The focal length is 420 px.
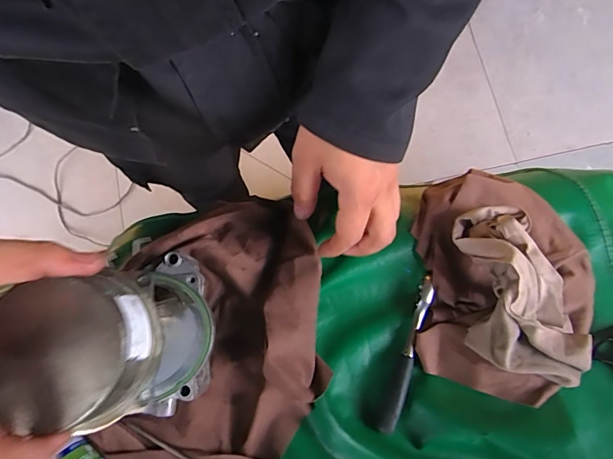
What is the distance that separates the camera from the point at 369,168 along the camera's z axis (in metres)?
0.31

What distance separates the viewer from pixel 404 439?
13.92 inches

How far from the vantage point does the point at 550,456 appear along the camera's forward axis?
321 millimetres

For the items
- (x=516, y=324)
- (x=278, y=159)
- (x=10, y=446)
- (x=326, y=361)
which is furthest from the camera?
(x=278, y=159)

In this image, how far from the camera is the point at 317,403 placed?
1.221ft

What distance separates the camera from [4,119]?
134.6 cm

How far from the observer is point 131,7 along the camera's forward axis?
0.629ft

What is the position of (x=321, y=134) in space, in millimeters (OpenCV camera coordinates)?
(11, -69, 305)

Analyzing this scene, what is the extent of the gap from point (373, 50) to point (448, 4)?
62 millimetres

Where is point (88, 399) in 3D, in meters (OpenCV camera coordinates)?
(-0.118, 0.092, 0.237)

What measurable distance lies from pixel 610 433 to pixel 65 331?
404 millimetres

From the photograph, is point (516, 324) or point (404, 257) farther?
point (404, 257)

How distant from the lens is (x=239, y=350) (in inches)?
15.69

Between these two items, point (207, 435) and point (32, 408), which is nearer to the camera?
point (32, 408)

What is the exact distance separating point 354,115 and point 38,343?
23.7 cm

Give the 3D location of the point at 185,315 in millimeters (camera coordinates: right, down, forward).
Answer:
(-94, 68, 340)

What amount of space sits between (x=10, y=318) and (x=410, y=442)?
30.6 cm

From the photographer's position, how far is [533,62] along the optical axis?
1324 millimetres

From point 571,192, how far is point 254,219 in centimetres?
33.6

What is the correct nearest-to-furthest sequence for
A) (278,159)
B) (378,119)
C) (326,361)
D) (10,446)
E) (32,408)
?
(10,446) < (32,408) < (378,119) < (326,361) < (278,159)

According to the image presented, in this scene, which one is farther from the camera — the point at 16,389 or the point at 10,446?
the point at 16,389

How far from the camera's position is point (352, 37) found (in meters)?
0.28

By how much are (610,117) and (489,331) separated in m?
1.29
